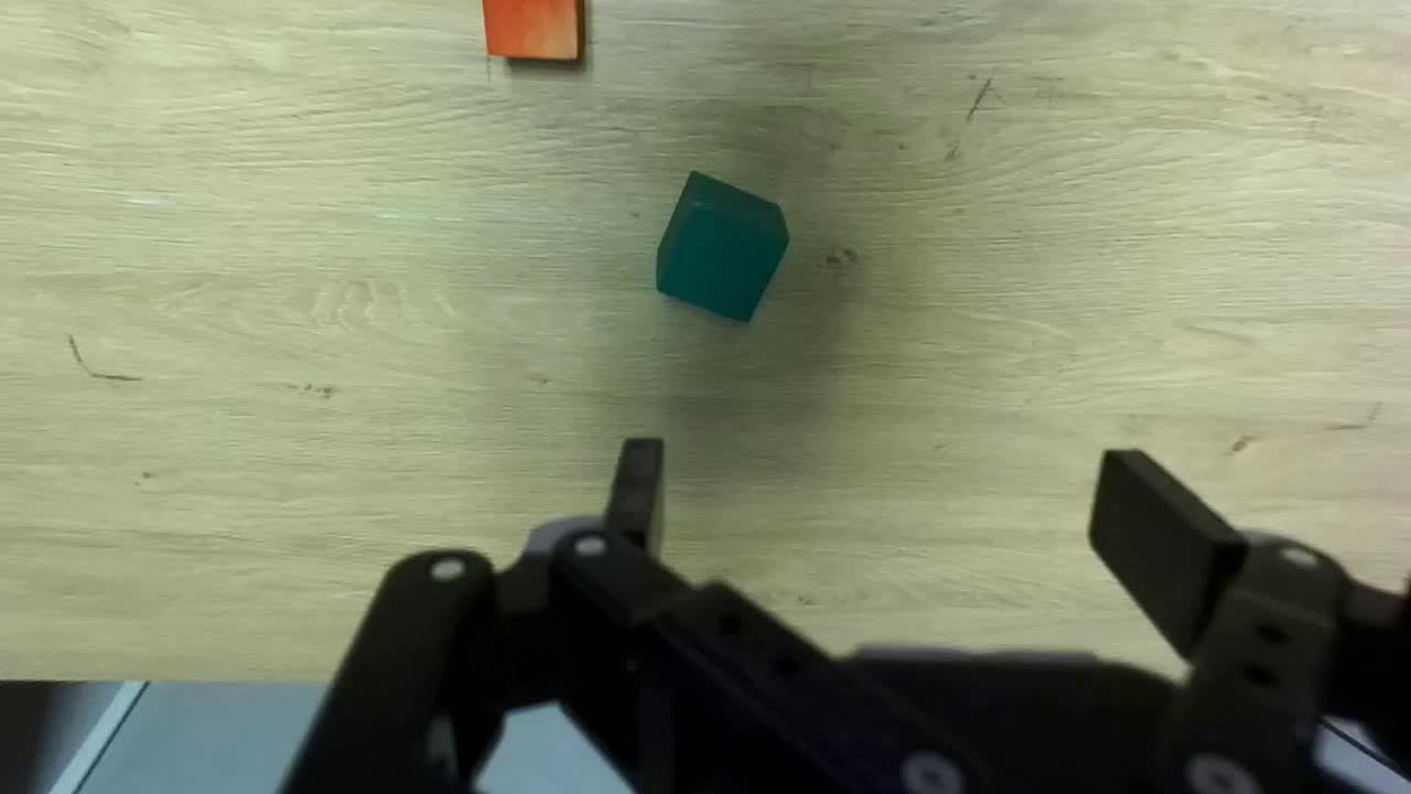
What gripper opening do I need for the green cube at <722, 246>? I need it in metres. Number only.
0.055
